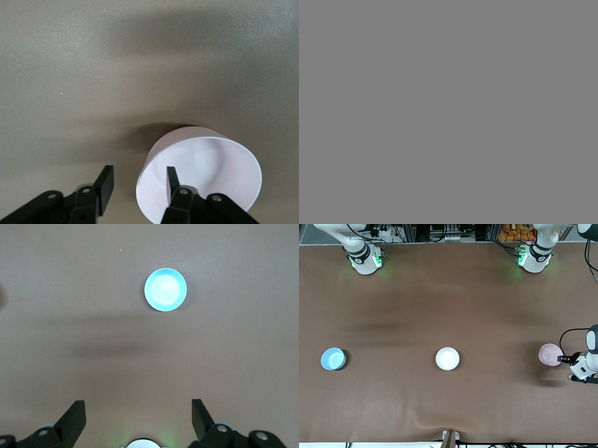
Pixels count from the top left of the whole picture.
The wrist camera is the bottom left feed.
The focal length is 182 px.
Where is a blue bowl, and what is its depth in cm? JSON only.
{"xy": [166, 289], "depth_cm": 54.6}
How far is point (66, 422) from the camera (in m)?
0.117
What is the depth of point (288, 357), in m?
0.584
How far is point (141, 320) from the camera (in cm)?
57.6
